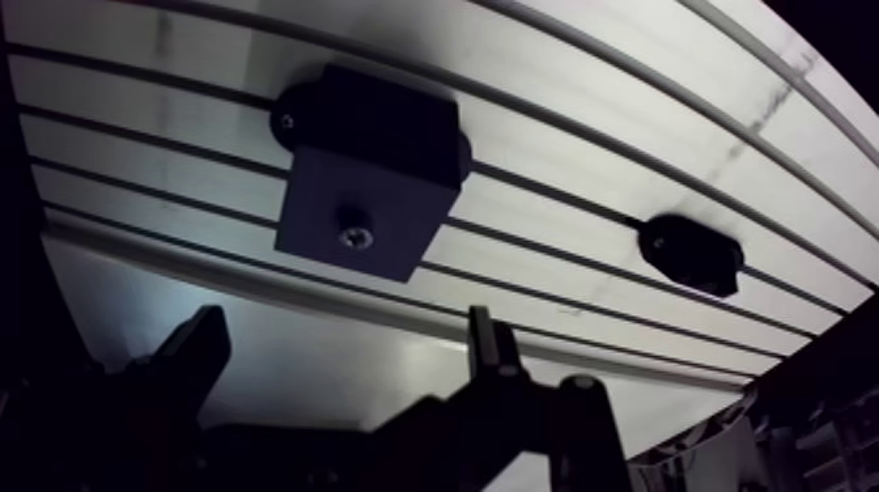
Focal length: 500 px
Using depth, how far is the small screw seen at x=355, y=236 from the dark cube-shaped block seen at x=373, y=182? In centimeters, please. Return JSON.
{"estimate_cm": 3.1}
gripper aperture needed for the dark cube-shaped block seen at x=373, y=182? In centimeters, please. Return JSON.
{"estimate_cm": 7.3}
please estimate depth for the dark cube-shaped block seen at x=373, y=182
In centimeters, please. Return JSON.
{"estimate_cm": 21.7}
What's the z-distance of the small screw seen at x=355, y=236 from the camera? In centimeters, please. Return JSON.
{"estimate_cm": 23.6}
